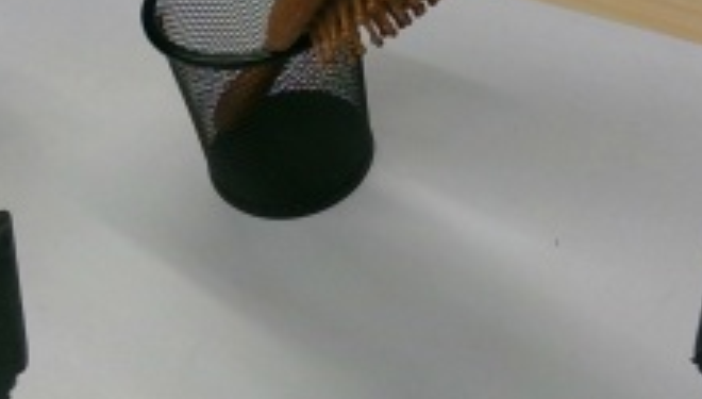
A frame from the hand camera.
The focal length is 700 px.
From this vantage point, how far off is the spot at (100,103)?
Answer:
15.3 inches
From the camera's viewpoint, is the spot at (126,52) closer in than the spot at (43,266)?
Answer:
no
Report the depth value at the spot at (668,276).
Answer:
11.2 inches
